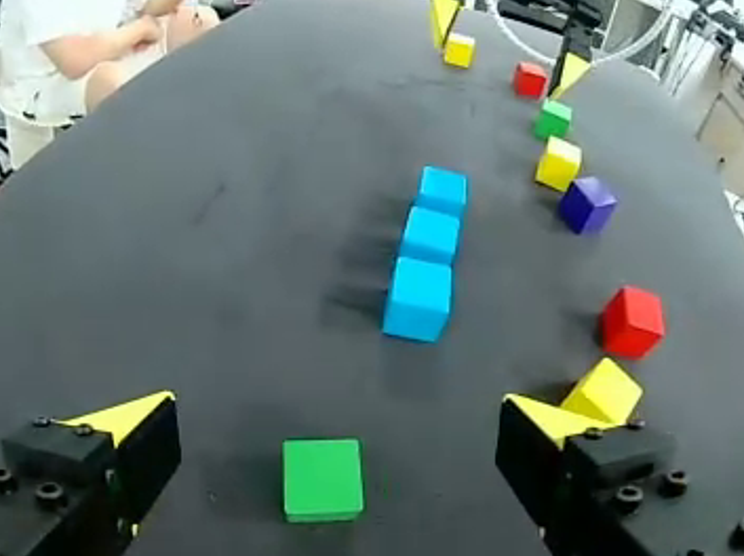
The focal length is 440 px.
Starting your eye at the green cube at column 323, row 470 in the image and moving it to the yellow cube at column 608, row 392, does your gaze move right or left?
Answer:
right
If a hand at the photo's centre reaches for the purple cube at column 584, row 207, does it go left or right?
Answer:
right
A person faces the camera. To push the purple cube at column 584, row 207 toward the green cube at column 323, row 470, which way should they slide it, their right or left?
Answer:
right
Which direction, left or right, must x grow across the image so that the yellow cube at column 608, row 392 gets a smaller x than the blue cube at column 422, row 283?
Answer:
left
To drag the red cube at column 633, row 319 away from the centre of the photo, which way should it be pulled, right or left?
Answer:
right
